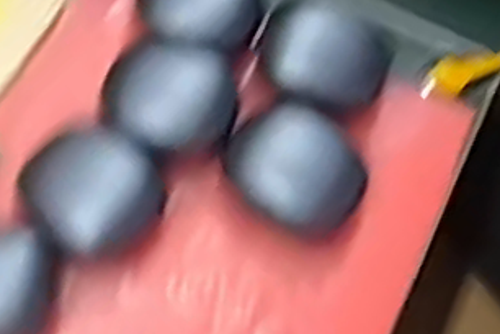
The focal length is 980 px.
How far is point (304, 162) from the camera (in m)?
0.39
